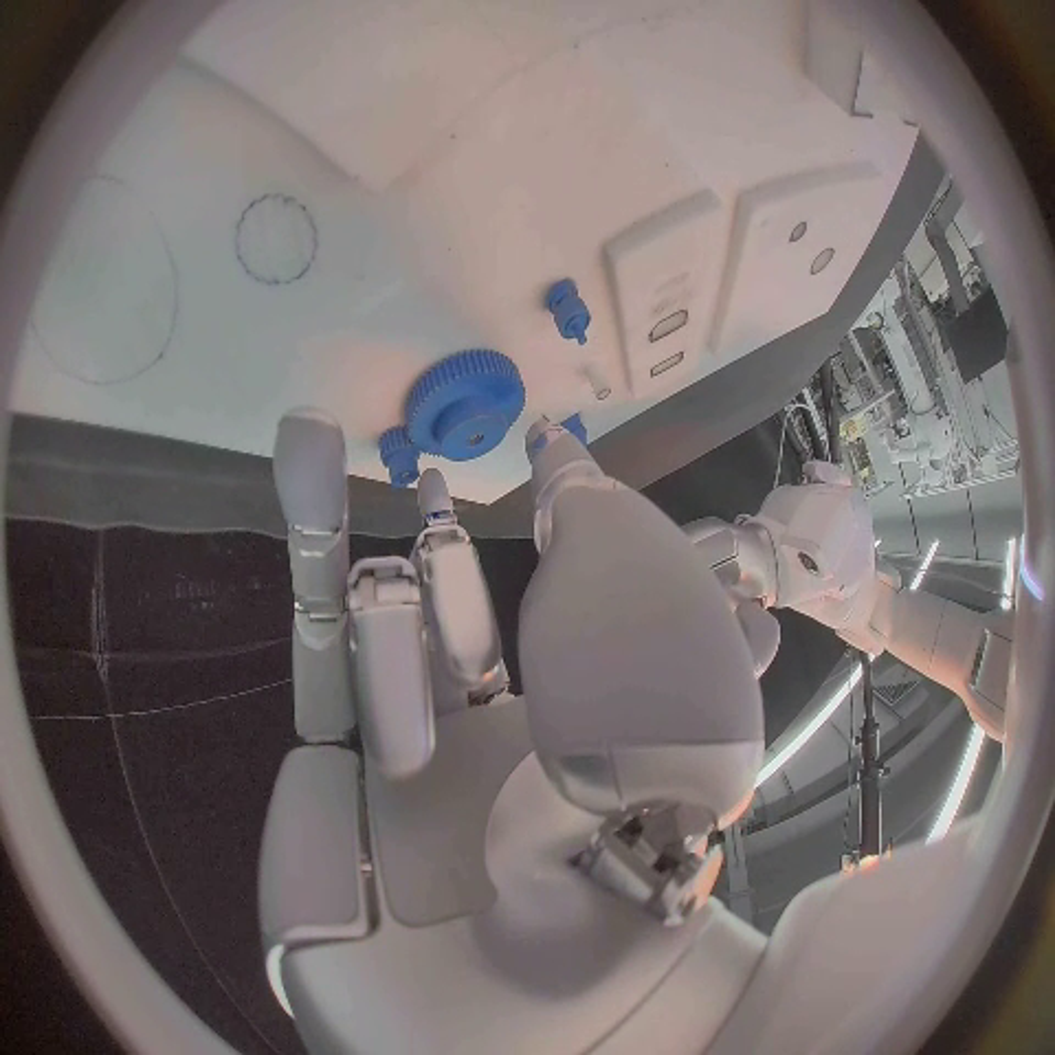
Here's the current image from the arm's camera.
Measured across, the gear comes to 0.06 m.
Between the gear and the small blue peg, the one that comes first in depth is the small blue peg.
